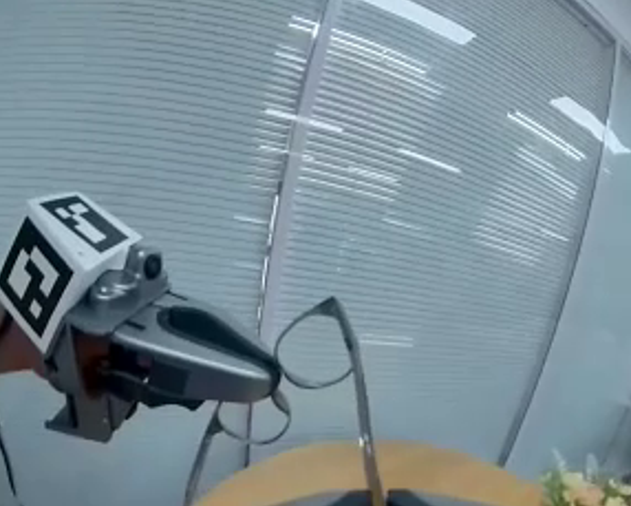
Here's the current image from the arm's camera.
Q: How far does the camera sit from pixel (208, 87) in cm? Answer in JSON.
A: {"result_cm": 78.6}
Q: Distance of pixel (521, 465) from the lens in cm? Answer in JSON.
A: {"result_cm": 115.1}
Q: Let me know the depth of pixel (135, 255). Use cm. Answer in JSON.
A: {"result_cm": 22.7}
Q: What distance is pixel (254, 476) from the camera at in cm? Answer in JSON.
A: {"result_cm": 67.9}
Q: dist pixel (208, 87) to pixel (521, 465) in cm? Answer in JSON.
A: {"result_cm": 186.8}
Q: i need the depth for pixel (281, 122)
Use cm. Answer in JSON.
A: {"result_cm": 82.4}
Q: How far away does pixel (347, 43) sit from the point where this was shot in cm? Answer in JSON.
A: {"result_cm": 81.9}
